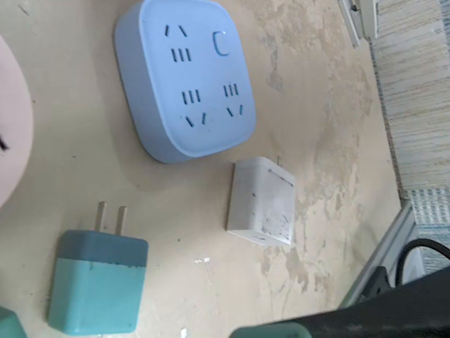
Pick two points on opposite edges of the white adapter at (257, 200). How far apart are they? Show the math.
Actual span: about 5.4 cm
Endpoints: (231, 197), (294, 205)
Apparent span = sqrt((294 - 231)^2 + (205 - 197)^2) = 64 px
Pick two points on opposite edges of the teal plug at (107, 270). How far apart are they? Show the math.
Actual span: about 4.4 cm
Endpoints: (55, 263), (144, 276)
Apparent span = sqrt((144 - 55)^2 + (276 - 263)^2) = 90 px
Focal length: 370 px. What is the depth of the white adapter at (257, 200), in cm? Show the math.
Depth = focal length * actual span / apparent span = 370 * 5.4 / 64 = 31.2 cm
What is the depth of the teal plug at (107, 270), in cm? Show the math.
Depth = focal length * actual span / apparent span = 370 * 4.4 / 90 = 18.1 cm
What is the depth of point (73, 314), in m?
0.172
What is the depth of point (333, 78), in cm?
48.3
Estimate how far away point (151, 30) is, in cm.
21.7
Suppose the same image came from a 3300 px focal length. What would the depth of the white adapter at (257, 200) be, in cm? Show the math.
Depth = focal length * actual span / apparent span = 3300 * 5.4 / 64 = 278.4 cm
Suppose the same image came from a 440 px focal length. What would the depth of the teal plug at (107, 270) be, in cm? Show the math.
Depth = focal length * actual span / apparent span = 440 * 4.4 / 90 = 21.5 cm
